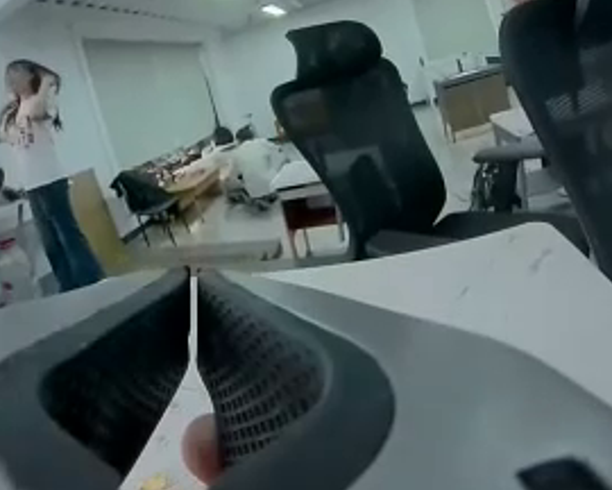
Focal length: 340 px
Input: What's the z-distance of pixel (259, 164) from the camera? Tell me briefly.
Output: Pixel (259, 164) is at a depth of 3.17 m.
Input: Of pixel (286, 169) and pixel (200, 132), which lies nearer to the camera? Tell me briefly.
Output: Looking at pixel (286, 169) and pixel (200, 132), what sits nearer the lens is pixel (286, 169).
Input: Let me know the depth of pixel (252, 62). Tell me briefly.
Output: The range from the camera to pixel (252, 62) is 4.68 m.
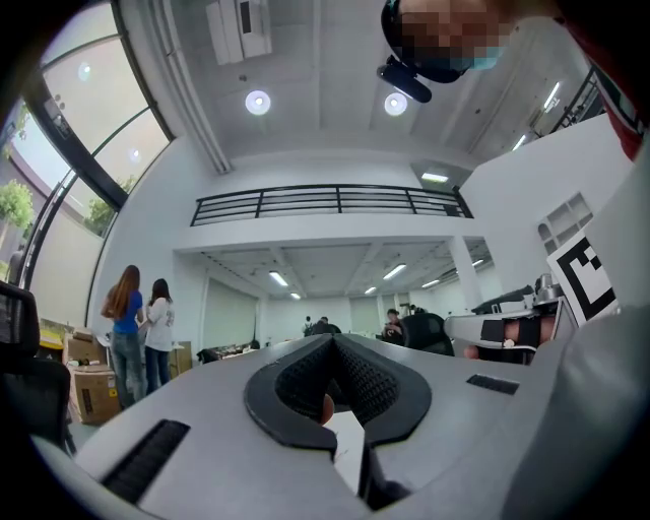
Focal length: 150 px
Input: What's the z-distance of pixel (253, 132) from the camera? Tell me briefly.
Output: Pixel (253, 132) is at a depth of 3.18 m.
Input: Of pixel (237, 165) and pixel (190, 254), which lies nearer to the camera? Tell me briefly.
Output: Looking at pixel (237, 165) and pixel (190, 254), what sits nearer the lens is pixel (190, 254).
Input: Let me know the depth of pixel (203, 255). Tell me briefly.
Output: The range from the camera to pixel (203, 255) is 2.92 m.
